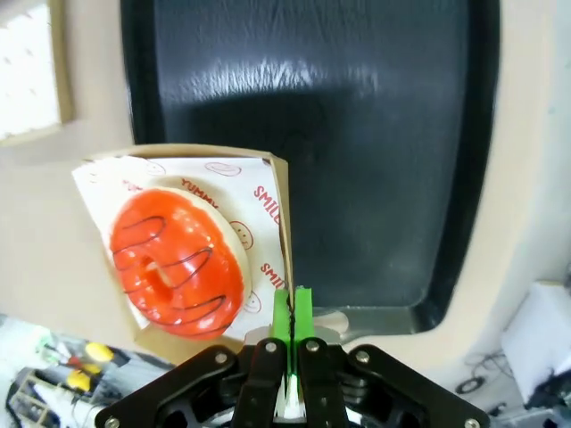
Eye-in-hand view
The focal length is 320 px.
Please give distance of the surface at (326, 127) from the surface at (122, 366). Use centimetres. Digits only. 78.9
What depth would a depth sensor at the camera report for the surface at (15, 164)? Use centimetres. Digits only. 29.0
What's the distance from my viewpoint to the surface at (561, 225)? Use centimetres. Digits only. 113.8
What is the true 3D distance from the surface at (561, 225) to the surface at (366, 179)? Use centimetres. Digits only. 151.8
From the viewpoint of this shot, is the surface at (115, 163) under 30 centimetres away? yes
